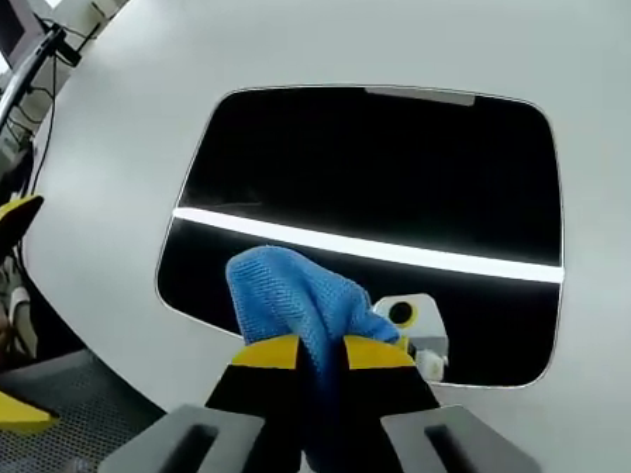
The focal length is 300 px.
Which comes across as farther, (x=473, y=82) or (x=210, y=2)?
(x=210, y=2)

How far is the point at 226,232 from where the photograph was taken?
167mm

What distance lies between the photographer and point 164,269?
0.571 feet

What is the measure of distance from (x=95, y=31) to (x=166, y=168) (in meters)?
4.523

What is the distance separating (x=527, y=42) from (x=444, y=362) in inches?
9.21

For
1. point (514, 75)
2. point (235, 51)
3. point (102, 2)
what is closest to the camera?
point (514, 75)

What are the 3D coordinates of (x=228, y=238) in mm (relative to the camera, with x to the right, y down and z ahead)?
(-50, 2, 165)

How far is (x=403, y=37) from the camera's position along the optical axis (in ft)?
0.582

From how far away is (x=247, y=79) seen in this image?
0.203 m

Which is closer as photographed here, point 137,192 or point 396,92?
point 396,92

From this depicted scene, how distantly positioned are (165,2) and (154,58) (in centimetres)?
21.4

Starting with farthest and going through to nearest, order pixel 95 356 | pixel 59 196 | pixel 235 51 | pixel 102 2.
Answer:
pixel 102 2
pixel 59 196
pixel 235 51
pixel 95 356

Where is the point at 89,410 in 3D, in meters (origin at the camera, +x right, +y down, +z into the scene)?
(-0.167, 0.140, 0.147)

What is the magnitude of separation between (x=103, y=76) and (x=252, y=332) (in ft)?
1.484

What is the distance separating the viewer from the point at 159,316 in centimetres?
16.9

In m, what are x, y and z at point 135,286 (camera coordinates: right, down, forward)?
(-0.126, 0.039, 0.180)

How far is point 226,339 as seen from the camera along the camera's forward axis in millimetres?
153

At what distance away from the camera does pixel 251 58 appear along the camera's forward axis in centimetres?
21.0

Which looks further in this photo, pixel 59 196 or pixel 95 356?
pixel 59 196

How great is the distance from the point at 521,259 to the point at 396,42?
0.553 ft

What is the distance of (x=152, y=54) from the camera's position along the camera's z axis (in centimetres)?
27.0

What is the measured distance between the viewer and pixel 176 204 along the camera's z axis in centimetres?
18.6

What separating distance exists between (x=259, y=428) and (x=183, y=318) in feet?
0.400
